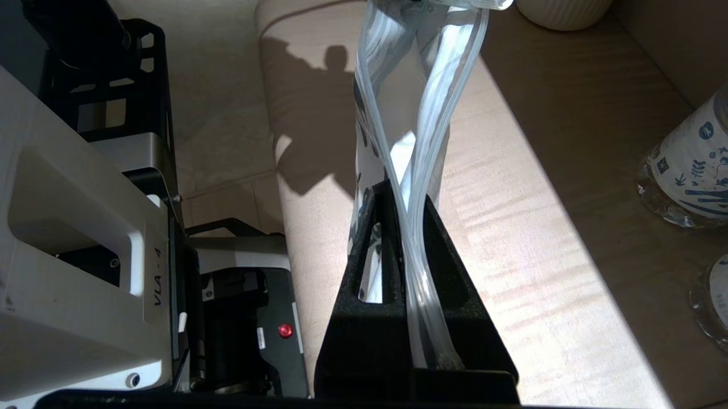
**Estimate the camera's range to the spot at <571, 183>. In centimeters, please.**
Approximately 28.3 cm

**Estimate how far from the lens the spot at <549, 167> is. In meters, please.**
Approximately 0.290 m

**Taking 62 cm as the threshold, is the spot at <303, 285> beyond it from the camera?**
No

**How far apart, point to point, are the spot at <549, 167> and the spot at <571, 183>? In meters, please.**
Approximately 0.021 m

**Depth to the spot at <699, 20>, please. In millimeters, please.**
Approximately 292 mm

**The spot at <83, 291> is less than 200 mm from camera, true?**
No

